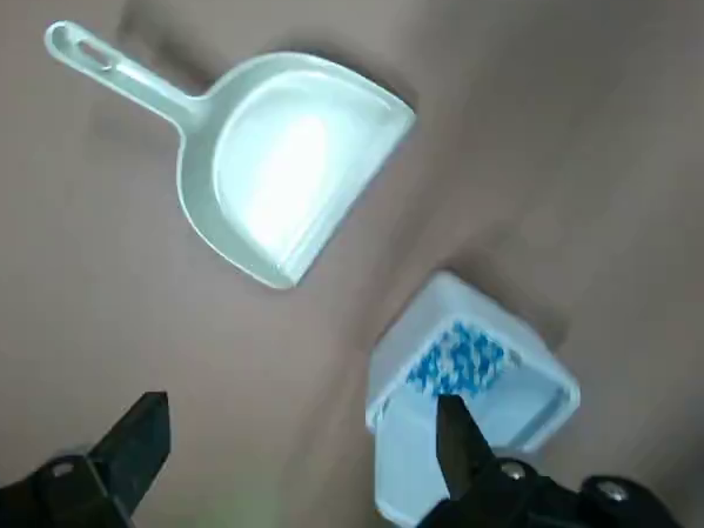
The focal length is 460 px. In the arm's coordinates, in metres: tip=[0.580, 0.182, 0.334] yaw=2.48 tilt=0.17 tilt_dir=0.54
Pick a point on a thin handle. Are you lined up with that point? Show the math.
Thin handle: pixel (71, 42)
Going straight down, the gripper lands at: (347, 208)
Error right in the picture ≈ -0.229 m
Error up in the picture ≈ 0.154 m
Picture right, in the arm's axes = (cos(yaw), sin(yaw)) = (cos(2.48), sin(2.48)) = (-0.789, 0.614)
Picture up, in the arm's axes = (-sin(yaw), cos(yaw)) = (-0.614, -0.789)
Move = error right × picture right + error up × picture up = -0.229 × (-0.789, 0.614) + 0.154 × (-0.614, -0.789) = (0.086, -0.262) m
Goal = tip + move = (0.580, 0.182) + (0.086, -0.262) = (0.666, -0.080) m
Length of the move = √(0.086² + (-0.262)²) = 0.276 m
Lined up (within 0.02 m)? 0.276 ≥ 0.02, so no
